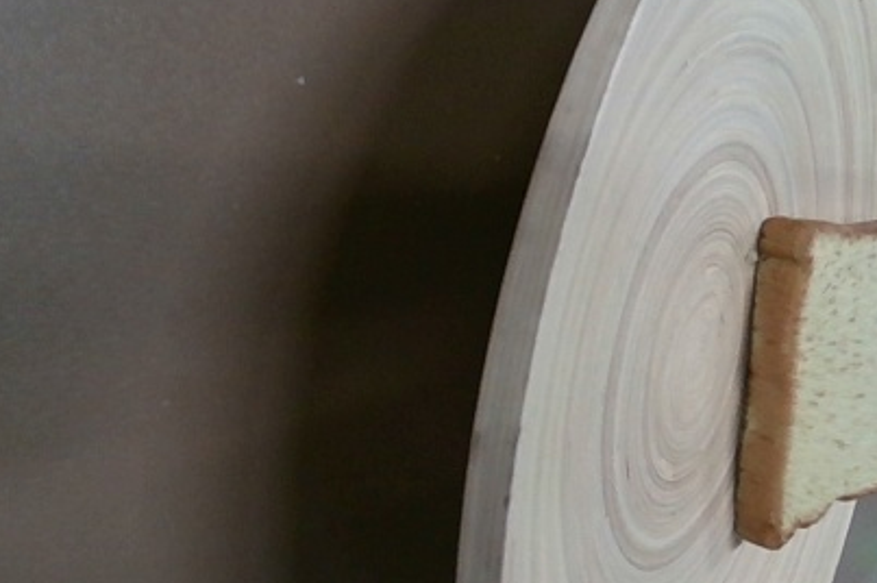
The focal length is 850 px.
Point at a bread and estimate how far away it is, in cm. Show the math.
Position in the image: (867, 309)
Endpoints: (848, 497), (872, 222)
Size in pixels = √((872 − 848)² + (497 − 222)²) = 276 px
Real size ≈ 9.7 cm
Depth = focal length × real size / size in pixels = 850 × 9.7 / 276 = 29.9 cm
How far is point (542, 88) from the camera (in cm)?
20.8
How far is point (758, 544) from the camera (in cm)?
27.7
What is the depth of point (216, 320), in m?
0.144
